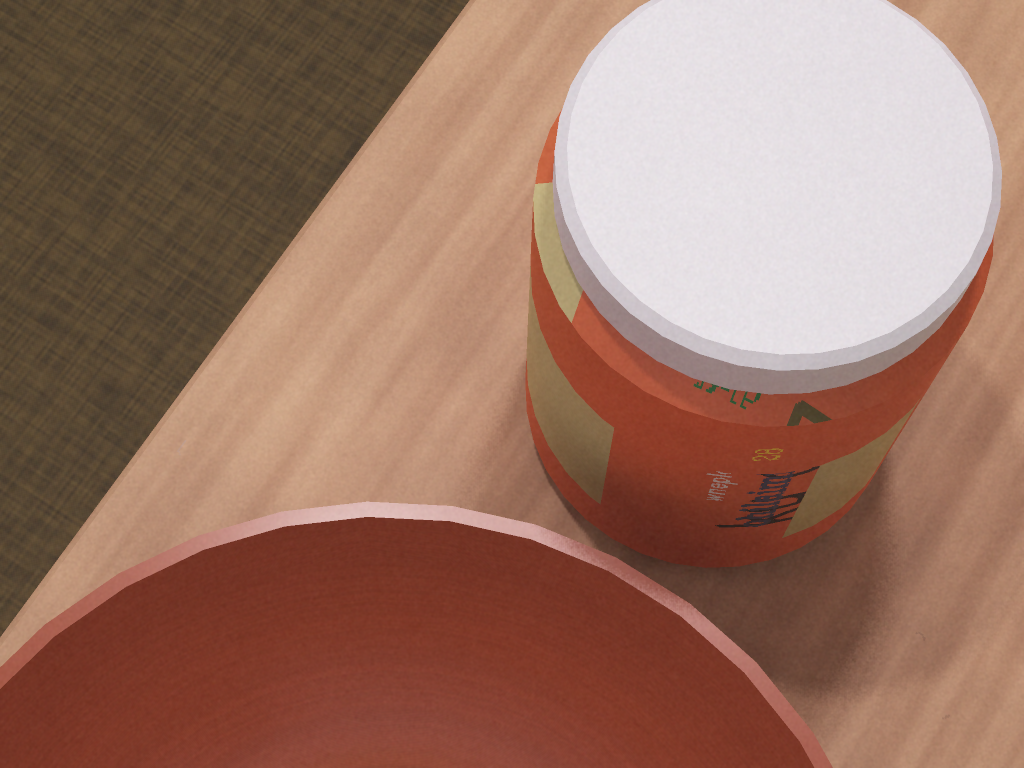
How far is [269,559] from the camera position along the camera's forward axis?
35.7 cm

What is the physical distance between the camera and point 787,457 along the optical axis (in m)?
0.330

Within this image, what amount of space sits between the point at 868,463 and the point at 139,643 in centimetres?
14.4

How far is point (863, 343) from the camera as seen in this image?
298mm

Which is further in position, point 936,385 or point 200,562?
point 936,385

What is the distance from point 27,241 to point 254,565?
2.562ft

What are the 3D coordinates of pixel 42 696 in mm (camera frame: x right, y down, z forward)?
(-88, 58, 349)

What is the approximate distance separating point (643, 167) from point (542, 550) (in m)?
0.082

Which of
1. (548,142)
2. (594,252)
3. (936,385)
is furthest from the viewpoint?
(936,385)

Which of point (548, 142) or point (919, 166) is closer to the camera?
point (919, 166)

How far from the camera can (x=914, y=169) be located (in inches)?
12.16

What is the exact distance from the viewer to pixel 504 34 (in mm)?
453

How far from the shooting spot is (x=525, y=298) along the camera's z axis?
428mm

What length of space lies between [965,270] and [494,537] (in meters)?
0.103

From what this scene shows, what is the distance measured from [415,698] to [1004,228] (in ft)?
0.580

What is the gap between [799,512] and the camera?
0.369 meters

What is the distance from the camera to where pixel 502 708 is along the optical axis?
37.8 cm

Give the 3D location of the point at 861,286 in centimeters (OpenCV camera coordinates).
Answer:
(5.6, -1.6, 30.1)

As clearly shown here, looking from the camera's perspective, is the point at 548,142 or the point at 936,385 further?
the point at 936,385

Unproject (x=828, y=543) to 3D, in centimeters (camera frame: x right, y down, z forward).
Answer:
(6.9, 3.5, 40.8)

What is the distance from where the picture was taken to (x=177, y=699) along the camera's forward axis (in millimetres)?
368

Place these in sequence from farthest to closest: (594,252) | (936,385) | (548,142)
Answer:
(936,385) > (548,142) > (594,252)

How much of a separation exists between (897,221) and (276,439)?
16.5cm
